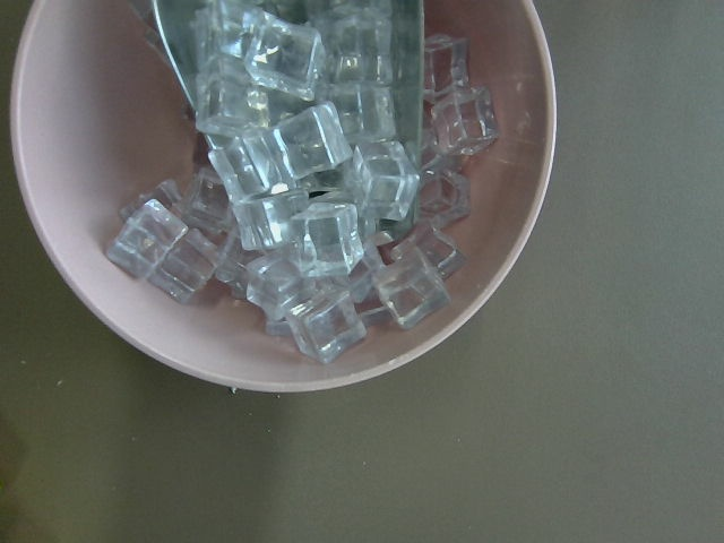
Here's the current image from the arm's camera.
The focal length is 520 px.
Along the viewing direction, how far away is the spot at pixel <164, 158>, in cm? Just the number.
26.5

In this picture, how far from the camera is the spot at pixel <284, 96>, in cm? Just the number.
20.0

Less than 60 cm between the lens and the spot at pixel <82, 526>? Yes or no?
yes

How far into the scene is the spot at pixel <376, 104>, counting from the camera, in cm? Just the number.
20.2

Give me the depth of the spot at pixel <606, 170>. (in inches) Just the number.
11.2

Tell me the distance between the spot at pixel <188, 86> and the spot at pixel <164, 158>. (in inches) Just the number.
2.8

